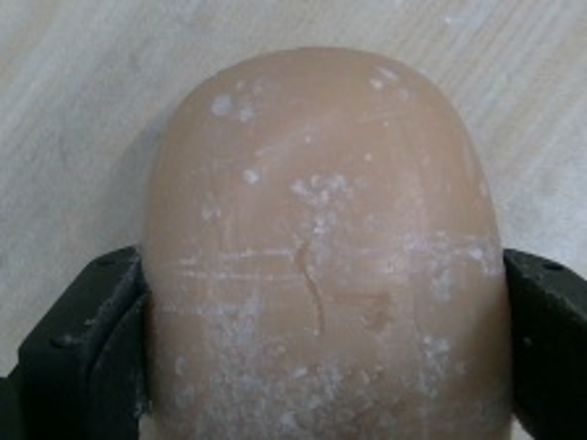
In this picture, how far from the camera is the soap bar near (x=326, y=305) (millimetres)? 75mm
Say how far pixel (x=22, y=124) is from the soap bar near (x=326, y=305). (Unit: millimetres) 79mm
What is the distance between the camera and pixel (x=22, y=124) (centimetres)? 11.6cm
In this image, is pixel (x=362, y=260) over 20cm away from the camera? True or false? false
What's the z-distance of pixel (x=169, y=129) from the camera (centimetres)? 9.0cm
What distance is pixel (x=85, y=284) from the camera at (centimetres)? 8.1cm
